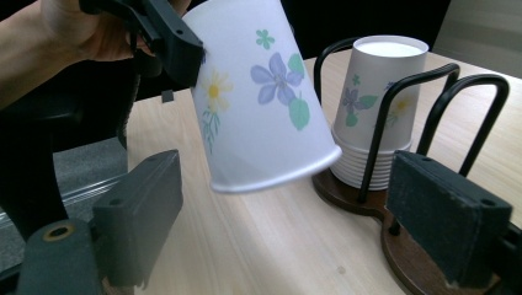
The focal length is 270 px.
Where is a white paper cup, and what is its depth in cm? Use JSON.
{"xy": [271, 145], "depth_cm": 11.1}
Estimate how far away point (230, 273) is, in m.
0.21
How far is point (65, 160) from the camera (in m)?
1.45
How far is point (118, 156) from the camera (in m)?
1.44
